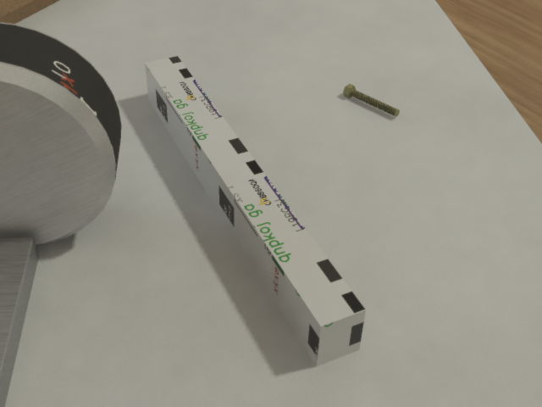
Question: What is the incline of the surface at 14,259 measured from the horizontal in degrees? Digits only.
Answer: 0

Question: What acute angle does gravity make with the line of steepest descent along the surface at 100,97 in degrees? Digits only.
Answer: 25

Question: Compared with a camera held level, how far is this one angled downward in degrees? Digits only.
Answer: 41

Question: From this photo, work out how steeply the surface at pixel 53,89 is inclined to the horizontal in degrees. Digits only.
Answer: 56

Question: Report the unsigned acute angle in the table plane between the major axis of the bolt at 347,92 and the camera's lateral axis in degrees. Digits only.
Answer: 41

